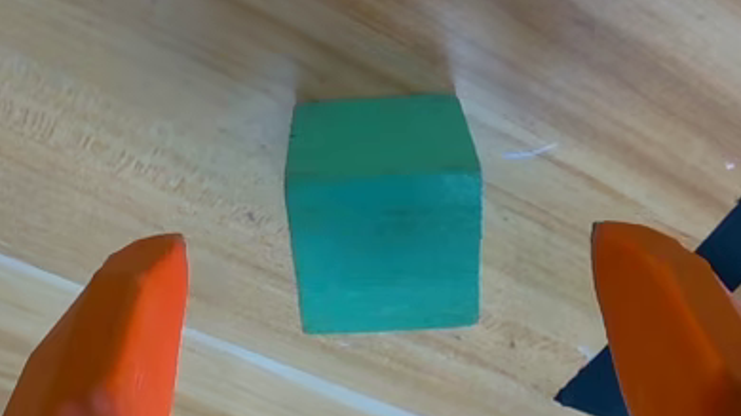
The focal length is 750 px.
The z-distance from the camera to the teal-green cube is 153 mm.
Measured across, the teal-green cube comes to 39 mm.
